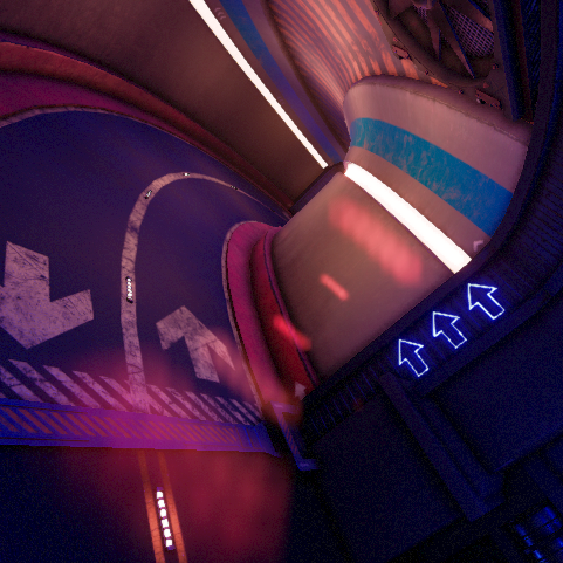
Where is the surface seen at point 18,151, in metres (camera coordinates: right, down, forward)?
(-8.40, -4.11, 13.26)

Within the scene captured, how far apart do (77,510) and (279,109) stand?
44.5 m

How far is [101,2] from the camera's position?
2017cm

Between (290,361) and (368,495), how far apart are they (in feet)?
19.1

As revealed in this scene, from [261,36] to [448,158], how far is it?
25.1 metres

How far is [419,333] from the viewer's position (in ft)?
39.0

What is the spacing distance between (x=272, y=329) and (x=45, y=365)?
9.69 meters

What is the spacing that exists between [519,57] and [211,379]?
11298mm

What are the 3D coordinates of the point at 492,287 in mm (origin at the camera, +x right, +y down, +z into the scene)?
(6518, 198, 11015)

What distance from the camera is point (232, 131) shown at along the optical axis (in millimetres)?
42207

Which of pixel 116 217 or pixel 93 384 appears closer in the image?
pixel 93 384

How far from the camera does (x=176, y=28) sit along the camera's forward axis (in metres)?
27.2

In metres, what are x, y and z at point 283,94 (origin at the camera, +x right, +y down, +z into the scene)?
(0.45, -19.66, 41.31)

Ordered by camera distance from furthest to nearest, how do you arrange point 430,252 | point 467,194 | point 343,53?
point 343,53, point 430,252, point 467,194

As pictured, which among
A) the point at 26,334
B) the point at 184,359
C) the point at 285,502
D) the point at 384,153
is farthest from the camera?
the point at 384,153

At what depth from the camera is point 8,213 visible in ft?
35.0

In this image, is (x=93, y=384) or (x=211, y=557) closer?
(x=211, y=557)

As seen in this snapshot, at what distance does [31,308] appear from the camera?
8.84m

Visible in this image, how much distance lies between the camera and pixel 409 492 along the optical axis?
391 inches

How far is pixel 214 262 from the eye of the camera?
1913 centimetres

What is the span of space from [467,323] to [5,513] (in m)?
11.4

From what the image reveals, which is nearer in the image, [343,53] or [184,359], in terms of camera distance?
[184,359]

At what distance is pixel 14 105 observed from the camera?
15100 mm
